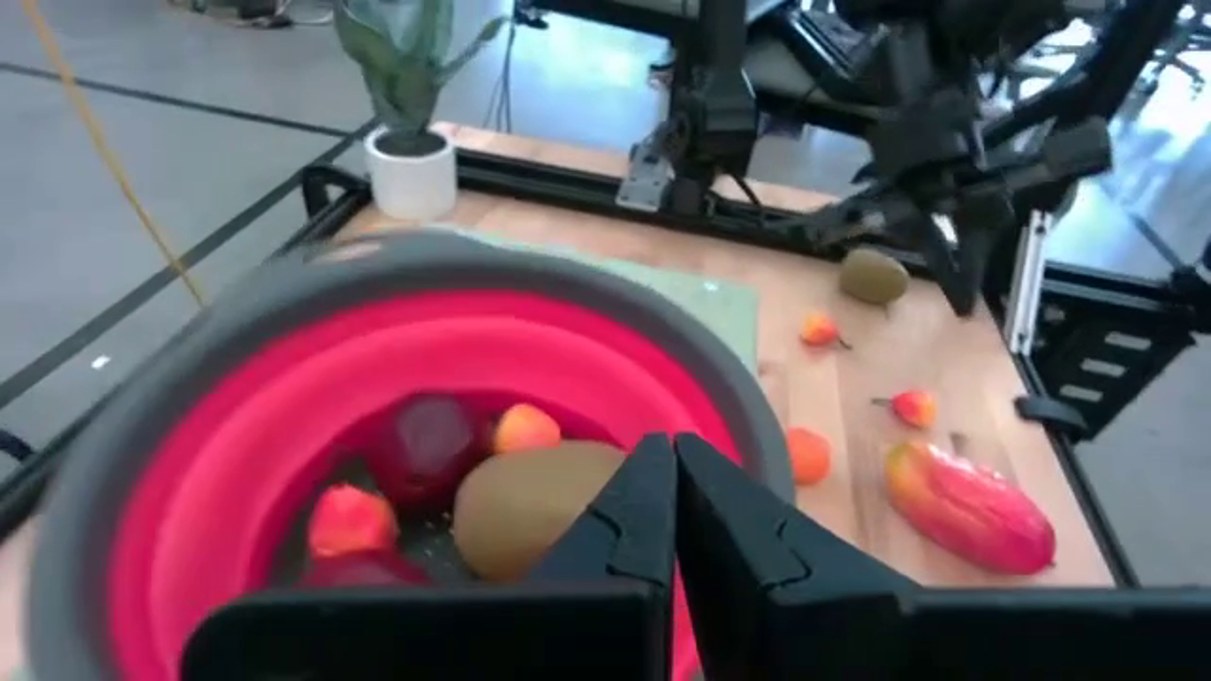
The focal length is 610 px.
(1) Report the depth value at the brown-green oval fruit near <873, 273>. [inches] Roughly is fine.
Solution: 26 in.
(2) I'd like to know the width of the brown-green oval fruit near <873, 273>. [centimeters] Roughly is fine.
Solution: 7 cm.
